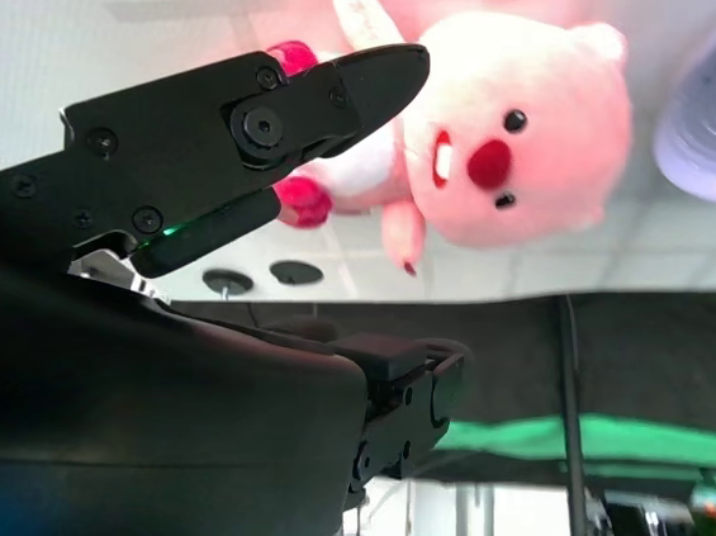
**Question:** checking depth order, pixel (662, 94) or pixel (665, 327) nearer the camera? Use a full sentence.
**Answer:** In the depth comparison of pixel (662, 94) and pixel (665, 327), the closer one is pixel (662, 94).

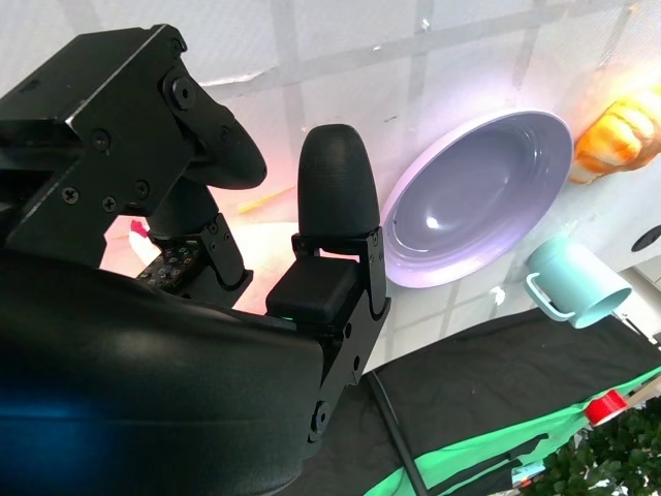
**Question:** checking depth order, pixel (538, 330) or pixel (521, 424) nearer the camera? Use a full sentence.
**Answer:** In the depth comparison of pixel (538, 330) and pixel (521, 424), the closer one is pixel (521, 424).

